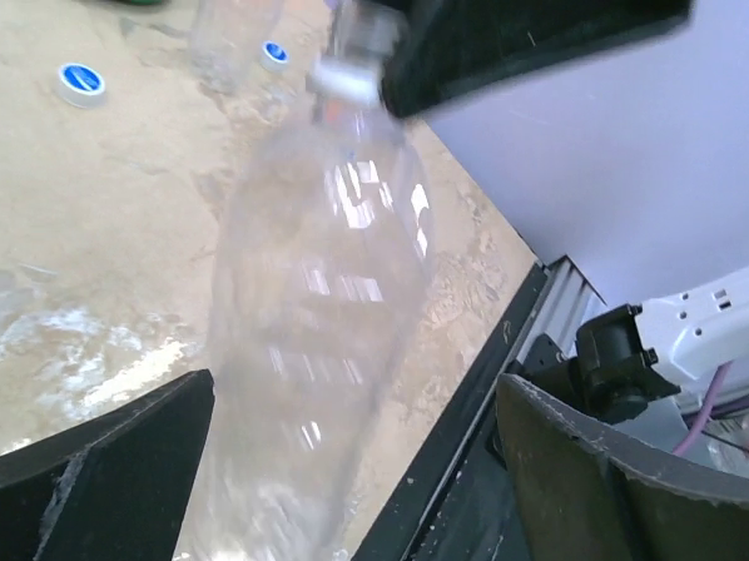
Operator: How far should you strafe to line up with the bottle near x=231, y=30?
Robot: Just about 0.119 m left.
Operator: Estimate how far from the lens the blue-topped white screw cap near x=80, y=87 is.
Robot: It's about 0.372 m away.
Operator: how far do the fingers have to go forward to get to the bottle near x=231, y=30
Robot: The bottle near x=231, y=30: 0.381 m.
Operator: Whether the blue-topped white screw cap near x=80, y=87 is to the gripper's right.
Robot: No.
